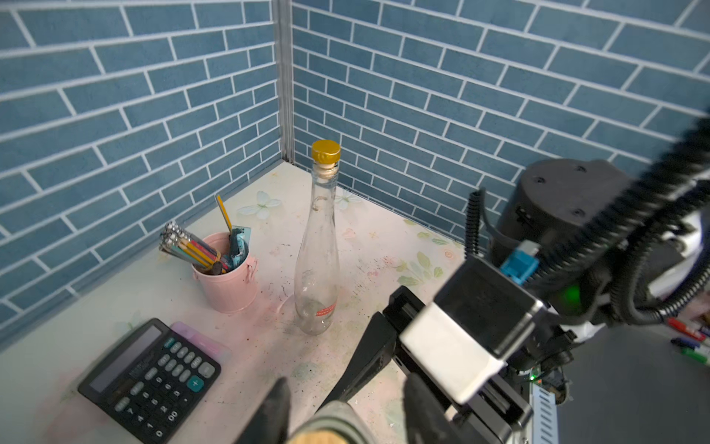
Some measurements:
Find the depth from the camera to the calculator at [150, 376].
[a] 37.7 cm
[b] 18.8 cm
a
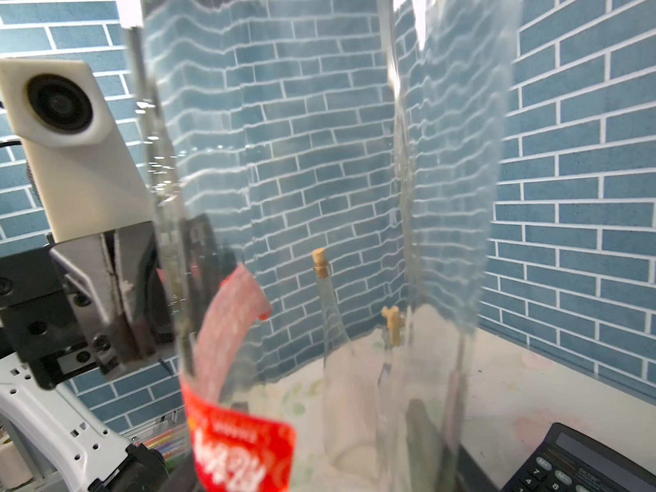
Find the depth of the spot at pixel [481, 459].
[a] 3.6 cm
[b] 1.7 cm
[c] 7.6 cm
c
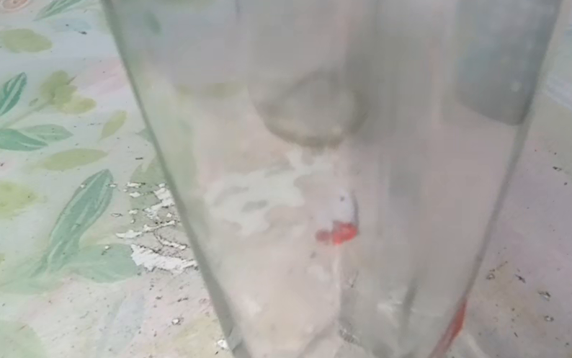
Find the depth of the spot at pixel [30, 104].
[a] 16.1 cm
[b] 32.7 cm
b
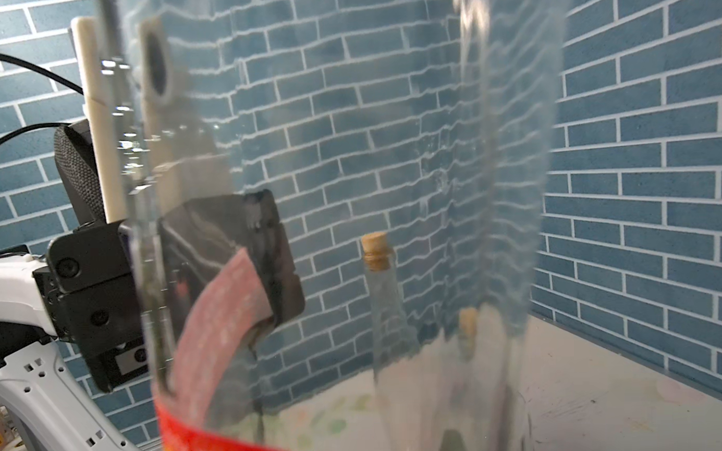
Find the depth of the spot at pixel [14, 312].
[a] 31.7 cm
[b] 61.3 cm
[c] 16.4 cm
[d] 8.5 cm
a
